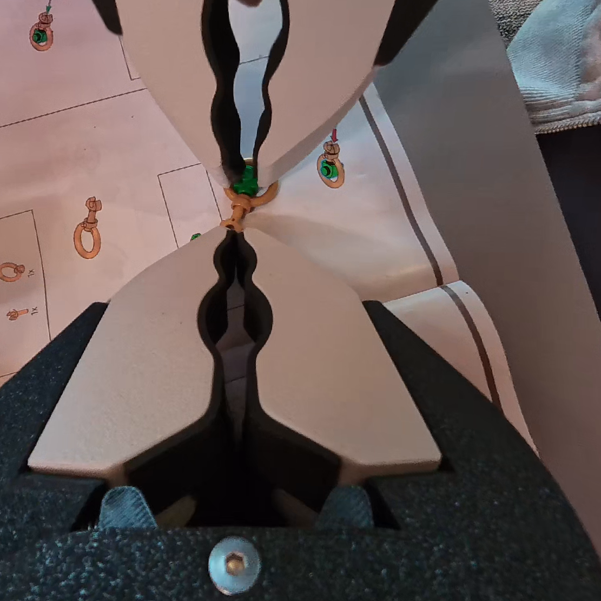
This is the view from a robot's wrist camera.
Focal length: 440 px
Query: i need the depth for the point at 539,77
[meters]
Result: 0.239 meters.
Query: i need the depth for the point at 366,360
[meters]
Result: 0.085 meters.
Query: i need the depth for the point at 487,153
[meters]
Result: 0.165 meters.
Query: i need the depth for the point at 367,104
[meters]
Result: 0.162 meters.
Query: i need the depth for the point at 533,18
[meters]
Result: 0.263 meters.
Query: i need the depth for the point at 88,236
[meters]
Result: 0.139 meters.
